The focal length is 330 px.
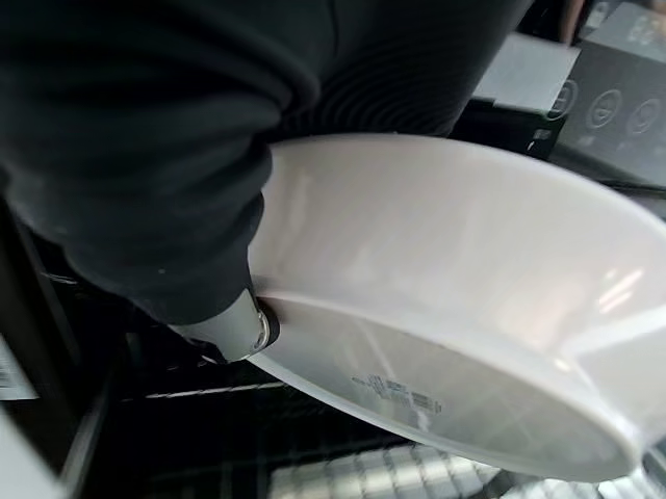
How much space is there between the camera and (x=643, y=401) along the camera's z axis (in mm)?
83

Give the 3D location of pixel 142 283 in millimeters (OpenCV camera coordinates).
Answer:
(-37, 4, 69)

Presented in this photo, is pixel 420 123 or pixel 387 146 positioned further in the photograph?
pixel 420 123

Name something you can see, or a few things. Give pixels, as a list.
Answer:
- white plate [447, 301]

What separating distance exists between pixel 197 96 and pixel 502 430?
0.445ft

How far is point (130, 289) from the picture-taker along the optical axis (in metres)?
0.071

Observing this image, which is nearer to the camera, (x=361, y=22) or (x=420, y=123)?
(x=361, y=22)

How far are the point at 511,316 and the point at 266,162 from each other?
6.7 centimetres

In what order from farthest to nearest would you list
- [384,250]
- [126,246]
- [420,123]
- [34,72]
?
[420,123] → [384,250] → [126,246] → [34,72]

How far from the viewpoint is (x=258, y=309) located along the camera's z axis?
0.100m

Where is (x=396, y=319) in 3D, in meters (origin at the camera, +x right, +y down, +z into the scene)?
(0.020, 0.013, 0.082)

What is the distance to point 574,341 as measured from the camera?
0.078 m

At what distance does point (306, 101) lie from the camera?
68 millimetres

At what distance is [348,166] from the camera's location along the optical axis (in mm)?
87

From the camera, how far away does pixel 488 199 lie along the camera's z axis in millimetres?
77

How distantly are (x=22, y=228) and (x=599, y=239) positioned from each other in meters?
0.209

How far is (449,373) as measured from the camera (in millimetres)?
101
